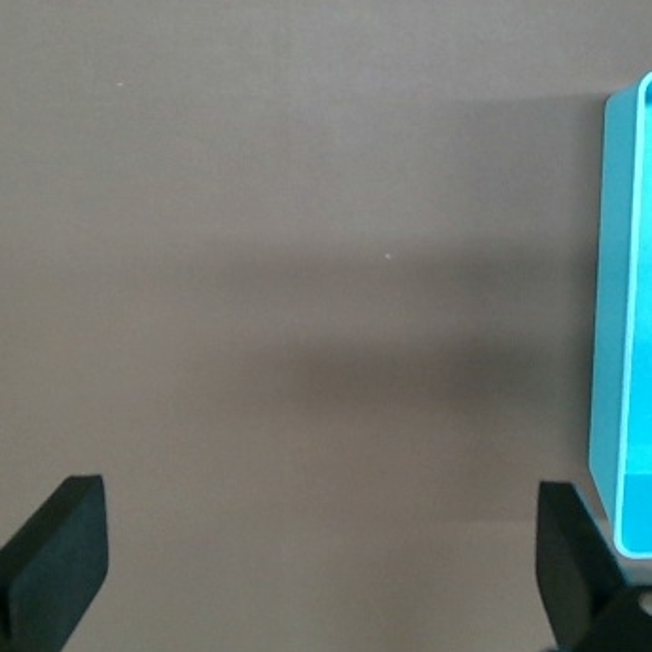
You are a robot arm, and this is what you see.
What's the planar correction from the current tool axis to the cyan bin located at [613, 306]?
right: 6.9 inches / down: 1.2 inches
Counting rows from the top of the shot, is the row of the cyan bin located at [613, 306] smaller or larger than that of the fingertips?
smaller
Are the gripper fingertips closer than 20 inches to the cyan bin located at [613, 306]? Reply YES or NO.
YES
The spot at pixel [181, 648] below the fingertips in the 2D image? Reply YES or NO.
YES
